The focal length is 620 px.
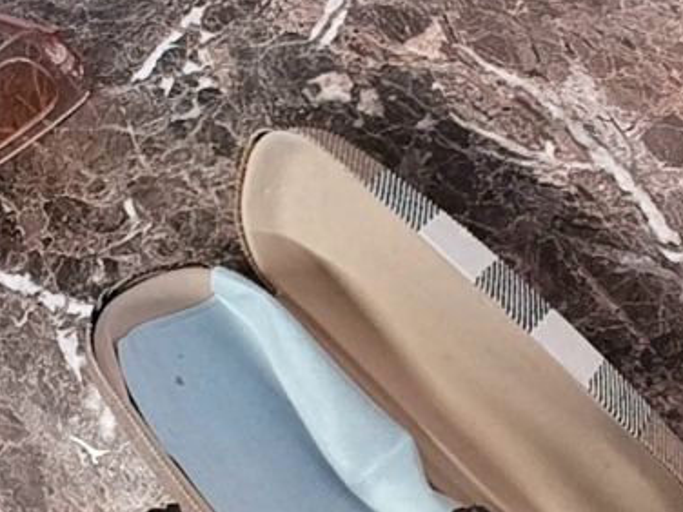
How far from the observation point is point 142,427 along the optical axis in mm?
143

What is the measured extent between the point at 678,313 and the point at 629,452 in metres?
0.07

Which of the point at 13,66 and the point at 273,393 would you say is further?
the point at 13,66

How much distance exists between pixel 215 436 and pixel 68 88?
15.7cm

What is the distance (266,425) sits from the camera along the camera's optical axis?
0.17 m

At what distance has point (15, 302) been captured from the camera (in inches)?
8.58

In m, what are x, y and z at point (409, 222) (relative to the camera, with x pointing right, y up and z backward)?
(0.015, 0.007, -0.135)

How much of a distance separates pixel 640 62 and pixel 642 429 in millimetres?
122

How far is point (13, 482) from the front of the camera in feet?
0.67

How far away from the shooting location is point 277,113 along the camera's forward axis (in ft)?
0.67

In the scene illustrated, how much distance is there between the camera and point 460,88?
192mm

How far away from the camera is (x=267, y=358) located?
0.17 meters

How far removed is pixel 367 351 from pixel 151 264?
8.3 cm

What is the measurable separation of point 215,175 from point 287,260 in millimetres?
48

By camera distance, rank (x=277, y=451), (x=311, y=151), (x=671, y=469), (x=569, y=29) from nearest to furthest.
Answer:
(x=671, y=469)
(x=311, y=151)
(x=277, y=451)
(x=569, y=29)

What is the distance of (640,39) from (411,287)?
0.12 meters

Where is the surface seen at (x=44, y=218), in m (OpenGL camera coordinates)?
(-0.114, 0.013, -0.221)

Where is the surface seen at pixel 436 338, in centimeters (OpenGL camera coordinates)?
(2.3, -2.0, -14.8)

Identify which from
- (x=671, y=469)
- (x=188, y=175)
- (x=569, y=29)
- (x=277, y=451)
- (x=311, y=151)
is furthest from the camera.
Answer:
(x=188, y=175)

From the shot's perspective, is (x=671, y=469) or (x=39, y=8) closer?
(x=671, y=469)

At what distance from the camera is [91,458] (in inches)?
7.83

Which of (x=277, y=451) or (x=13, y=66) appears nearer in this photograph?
(x=277, y=451)

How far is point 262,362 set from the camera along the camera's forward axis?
176mm
